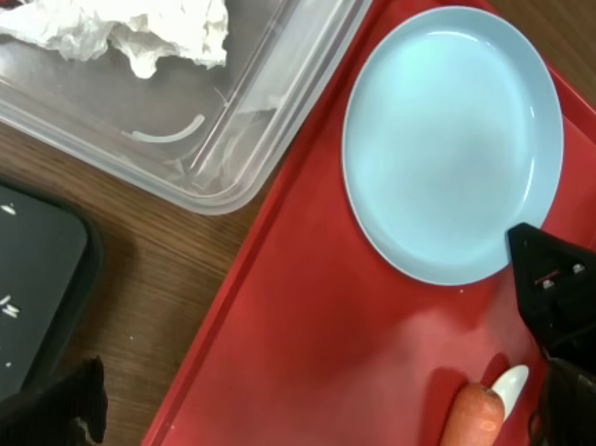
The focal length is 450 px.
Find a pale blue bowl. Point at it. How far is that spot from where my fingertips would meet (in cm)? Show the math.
Where the fingertips would meet: pixel (321, 382), depth ≈ 9.5 cm
Pale blue bowl: pixel (455, 138), depth ≈ 31.9 cm
Ahead = object depth - fingertip depth = 31.9 - 9.5 = 22.4 cm
Right of the fingertips ≈ 9.3 cm
Down from the fingertips ≈ -9.4 cm
Distance = sqrt(ahead^2 + right^2 + down^2) = sqrt(22.4^2 + 9.3^2 + (-9.4)^2) = 26.0 cm
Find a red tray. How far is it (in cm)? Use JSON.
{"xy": [339, 351], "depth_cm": 30.6}
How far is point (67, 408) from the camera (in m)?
0.08
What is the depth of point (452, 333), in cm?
34.4
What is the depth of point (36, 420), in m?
0.07
